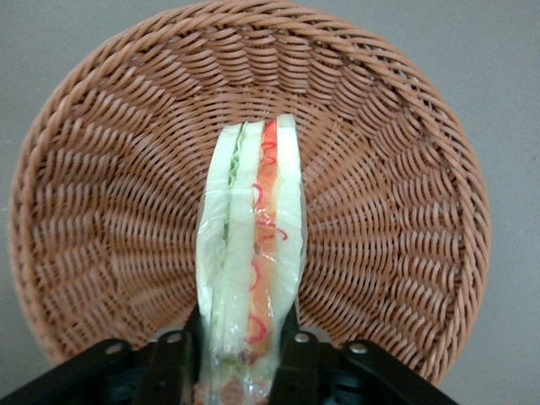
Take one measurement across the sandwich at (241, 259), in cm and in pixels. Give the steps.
Real size ≈ 5.2 cm
Opposite edges: (196, 259), (305, 259)
Apparent size = 305 - 196 = 109 px
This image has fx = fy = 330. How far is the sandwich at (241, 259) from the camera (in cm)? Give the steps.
Distance from the camera = focal length × real size / apparent size = 330 × 5.2 / 109 = 15.7 cm
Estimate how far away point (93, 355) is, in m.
0.105
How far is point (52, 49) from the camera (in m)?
0.236
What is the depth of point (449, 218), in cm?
19.7
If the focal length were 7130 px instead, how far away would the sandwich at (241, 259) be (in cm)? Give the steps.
Distance from the camera = focal length × real size / apparent size = 7130 × 5.2 / 109 = 340.1 cm
